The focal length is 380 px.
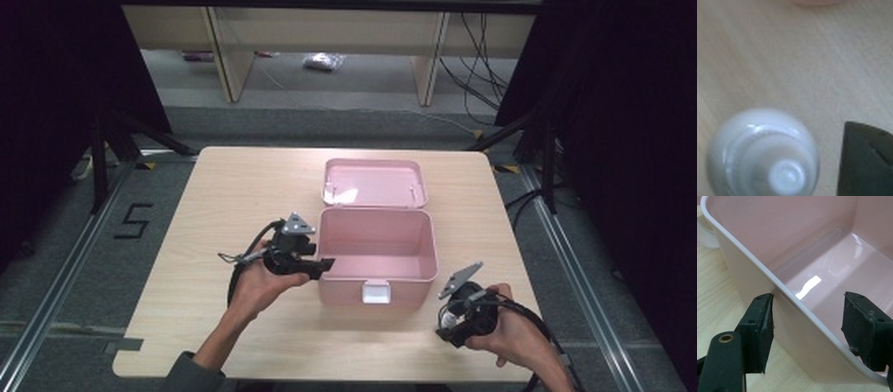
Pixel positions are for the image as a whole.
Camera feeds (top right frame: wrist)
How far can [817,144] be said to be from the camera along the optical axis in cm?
15.6

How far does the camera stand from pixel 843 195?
0.104m

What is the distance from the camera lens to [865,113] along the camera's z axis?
0.161 metres

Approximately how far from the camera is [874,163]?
8.9 centimetres

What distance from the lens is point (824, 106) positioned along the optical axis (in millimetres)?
157

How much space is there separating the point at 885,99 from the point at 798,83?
0.118 feet

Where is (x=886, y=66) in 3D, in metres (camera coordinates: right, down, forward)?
(0.036, -0.012, 0.165)

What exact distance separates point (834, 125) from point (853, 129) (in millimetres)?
57

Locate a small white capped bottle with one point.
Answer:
(763,163)

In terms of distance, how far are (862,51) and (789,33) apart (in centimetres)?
3.0

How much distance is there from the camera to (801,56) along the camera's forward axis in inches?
6.18

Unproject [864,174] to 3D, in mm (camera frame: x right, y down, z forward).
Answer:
(16, 18, 93)

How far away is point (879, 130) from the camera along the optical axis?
101 mm

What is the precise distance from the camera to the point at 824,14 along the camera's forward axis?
6.32 inches
